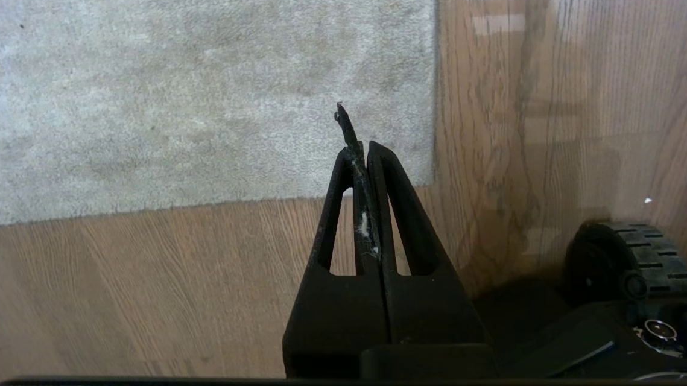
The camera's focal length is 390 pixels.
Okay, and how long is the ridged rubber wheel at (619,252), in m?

0.135 m.

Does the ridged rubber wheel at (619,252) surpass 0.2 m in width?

Nope.

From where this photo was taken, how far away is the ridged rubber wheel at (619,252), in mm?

440 mm.

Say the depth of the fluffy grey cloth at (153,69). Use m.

0.445 m.

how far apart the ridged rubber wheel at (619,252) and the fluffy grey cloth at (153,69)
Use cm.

57.0 cm.

